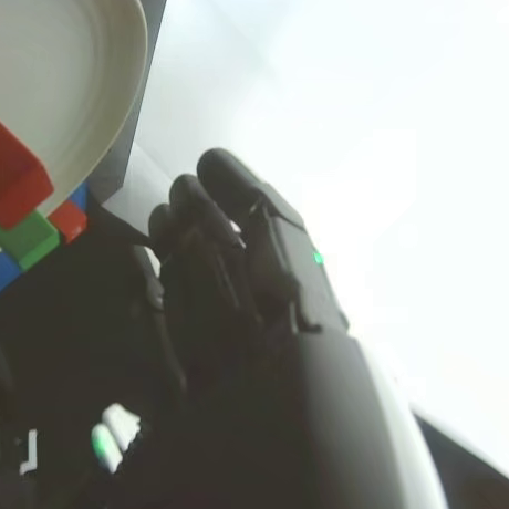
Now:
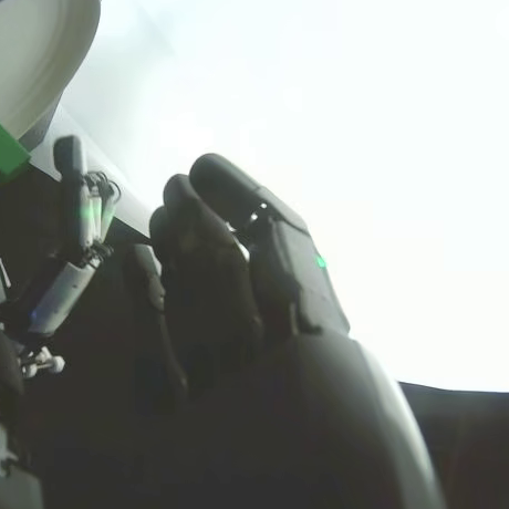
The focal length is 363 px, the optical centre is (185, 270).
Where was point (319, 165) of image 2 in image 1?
[484, 217]
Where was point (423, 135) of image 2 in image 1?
out of view
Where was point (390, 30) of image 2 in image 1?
out of view
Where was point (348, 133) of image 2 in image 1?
out of view
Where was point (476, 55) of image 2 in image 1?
out of view
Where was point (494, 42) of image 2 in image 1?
out of view
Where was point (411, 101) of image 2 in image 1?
out of view
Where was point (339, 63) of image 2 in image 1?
out of view
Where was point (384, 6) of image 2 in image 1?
out of view
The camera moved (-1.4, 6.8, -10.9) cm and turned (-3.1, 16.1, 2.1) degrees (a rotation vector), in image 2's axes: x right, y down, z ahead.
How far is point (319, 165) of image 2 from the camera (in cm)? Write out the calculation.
In image 1: (484, 217)
Lens distortion: small
With the camera's turn undone = (484, 217) rotated by (3.1, -16.1, -2.1) degrees = (342, 199)
Shift in y = 199 - 165 = 34 px
Pixels from centre = 199 - 270 = -71 px
Depth = (focal length × move down - pixels from centre × move ahead) / shift = (363 × 6.8 - (-71) × (-10.9)) / 34 = (2468.4 - 773.9) / 34 = 1694.5 / 34 = 49.8 cm
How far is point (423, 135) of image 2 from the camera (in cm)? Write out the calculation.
In image 1: out of view, so can't triangulate
Estimated depth ≈ 42.8 cm
